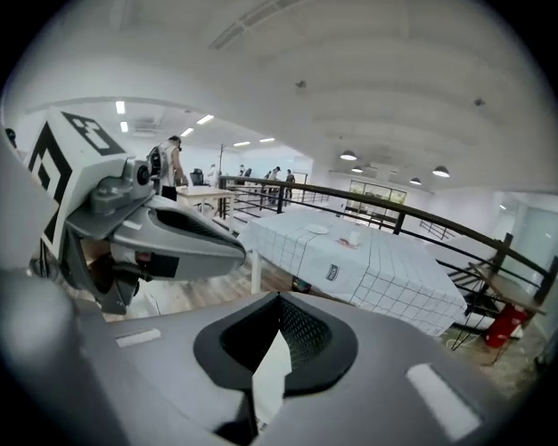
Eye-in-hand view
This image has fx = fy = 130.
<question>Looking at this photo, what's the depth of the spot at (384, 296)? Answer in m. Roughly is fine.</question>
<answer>Depth: 0.4 m.</answer>
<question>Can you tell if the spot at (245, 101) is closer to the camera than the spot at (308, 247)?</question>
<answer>No.</answer>
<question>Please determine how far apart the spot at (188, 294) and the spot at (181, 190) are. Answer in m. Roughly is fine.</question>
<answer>~1.6 m</answer>
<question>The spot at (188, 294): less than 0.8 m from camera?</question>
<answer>No.</answer>
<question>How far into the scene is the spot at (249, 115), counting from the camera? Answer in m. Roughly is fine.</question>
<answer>Its depth is about 2.3 m.</answer>
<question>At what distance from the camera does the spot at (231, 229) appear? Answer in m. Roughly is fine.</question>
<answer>Depth: 2.3 m.</answer>
